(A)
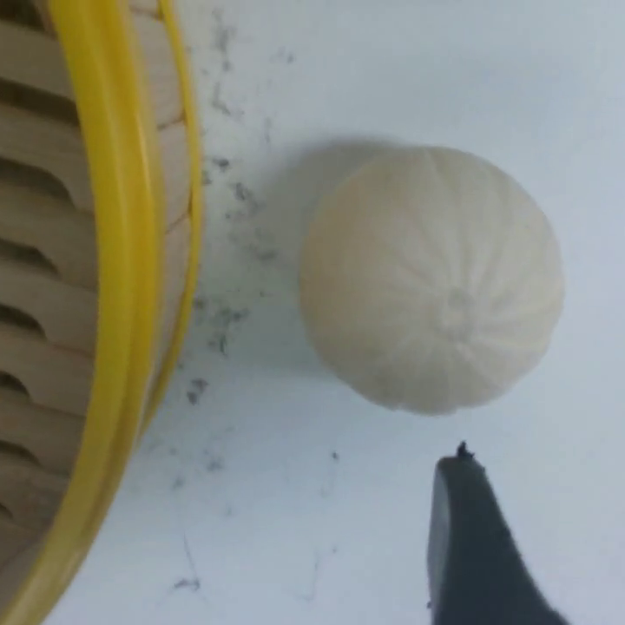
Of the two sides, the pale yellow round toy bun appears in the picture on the right.
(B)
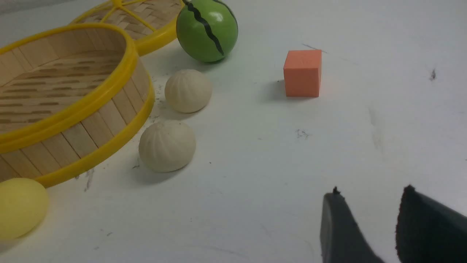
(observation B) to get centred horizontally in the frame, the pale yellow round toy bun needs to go right.
